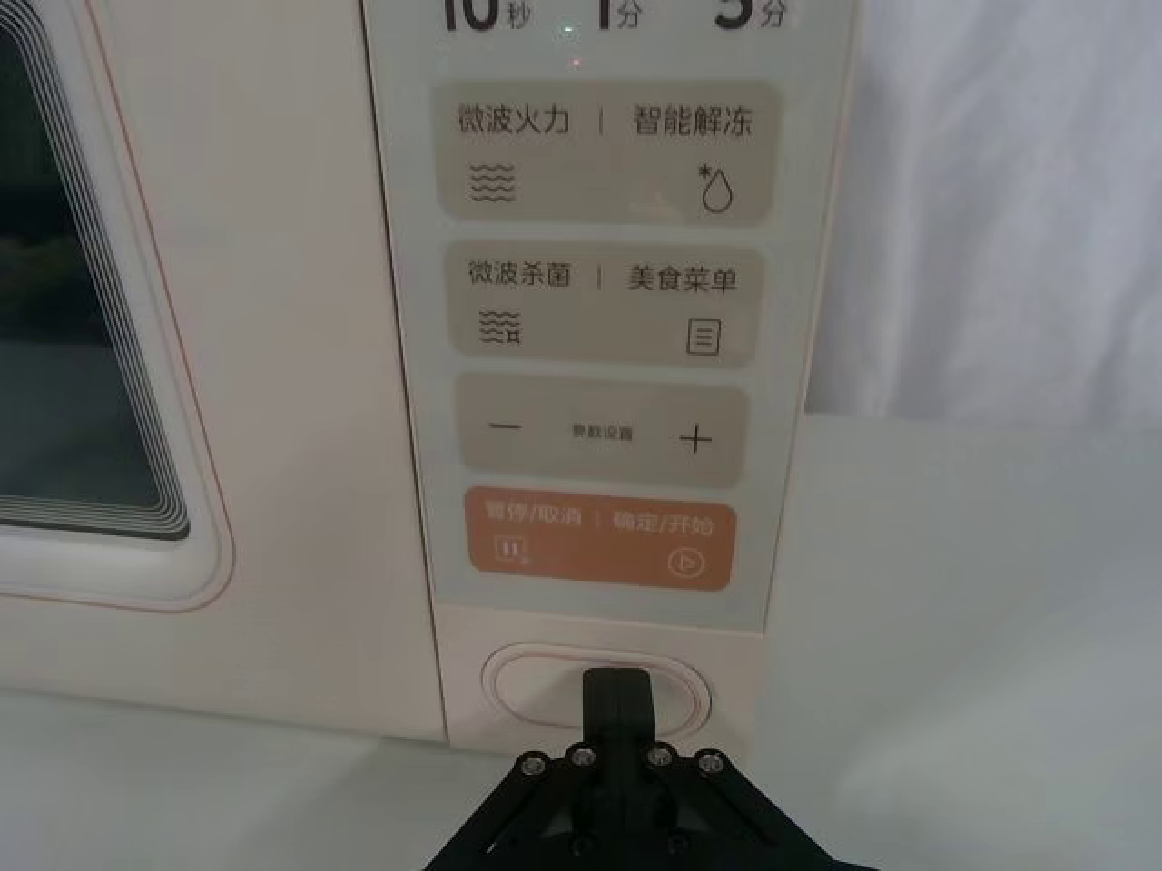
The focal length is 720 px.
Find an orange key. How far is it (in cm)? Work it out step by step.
Position in the image: (600, 538)
Edge pixels: (466, 528), (734, 549)
Apparent size = sqrt((734 - 466)**2 + (549 - 528)**2) = 269 px
Actual size ~ 6.0 cm
Distance = focal length * actual size / apparent size = 720 * 6.0 / 269 = 16.1 cm
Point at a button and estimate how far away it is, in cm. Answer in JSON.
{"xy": [527, 686], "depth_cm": 18.3}
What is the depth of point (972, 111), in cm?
41.6
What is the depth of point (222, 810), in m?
0.194
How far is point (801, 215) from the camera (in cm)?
12.2
